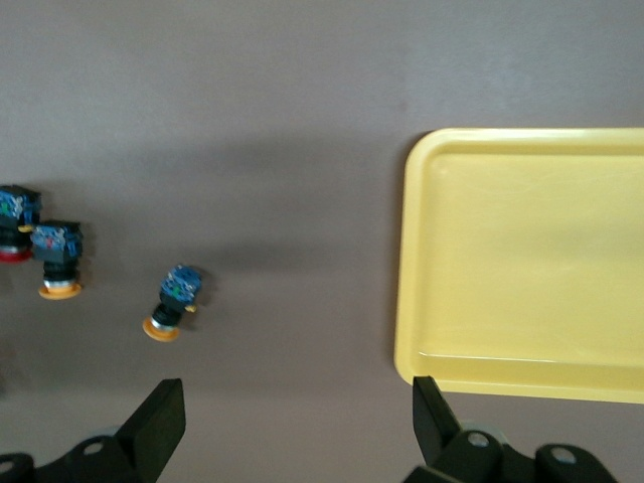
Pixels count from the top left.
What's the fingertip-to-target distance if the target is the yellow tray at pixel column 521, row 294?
12.1 in
